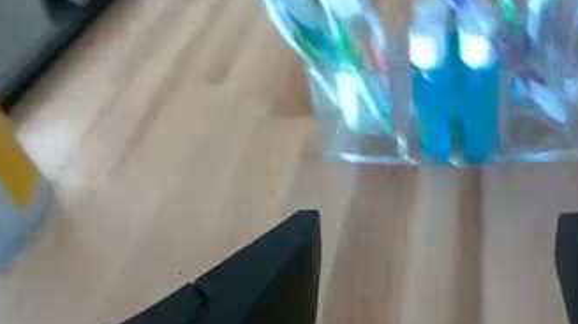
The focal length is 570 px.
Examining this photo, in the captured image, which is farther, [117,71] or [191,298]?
[117,71]

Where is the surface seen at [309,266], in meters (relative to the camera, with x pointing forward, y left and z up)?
(0.099, -0.004, -0.018)

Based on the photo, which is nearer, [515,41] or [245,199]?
[515,41]

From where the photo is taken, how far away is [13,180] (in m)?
0.404

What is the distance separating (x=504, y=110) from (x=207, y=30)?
13.70 inches

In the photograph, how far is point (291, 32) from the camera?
0.322 meters

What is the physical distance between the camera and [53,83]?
579mm

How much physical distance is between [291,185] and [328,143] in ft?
0.155

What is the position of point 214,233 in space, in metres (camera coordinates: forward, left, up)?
(0.387, 0.047, -0.046)

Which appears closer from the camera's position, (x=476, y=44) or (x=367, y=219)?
(x=476, y=44)

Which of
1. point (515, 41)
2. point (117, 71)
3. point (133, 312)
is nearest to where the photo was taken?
point (515, 41)

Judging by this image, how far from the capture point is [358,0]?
0.277m

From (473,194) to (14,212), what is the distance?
298mm

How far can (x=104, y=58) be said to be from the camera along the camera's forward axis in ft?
1.956

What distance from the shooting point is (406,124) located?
38.6 centimetres

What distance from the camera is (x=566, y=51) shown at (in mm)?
310

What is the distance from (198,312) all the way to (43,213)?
39.5 centimetres

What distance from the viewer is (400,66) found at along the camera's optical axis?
34.8 centimetres

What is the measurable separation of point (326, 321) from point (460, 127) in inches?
5.95

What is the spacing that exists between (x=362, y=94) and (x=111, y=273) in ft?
0.637

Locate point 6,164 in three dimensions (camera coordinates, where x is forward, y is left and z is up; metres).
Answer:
(0.397, 0.178, -0.001)

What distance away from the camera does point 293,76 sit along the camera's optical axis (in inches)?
19.85

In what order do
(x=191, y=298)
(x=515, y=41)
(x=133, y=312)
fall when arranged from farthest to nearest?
(x=133, y=312) → (x=515, y=41) → (x=191, y=298)
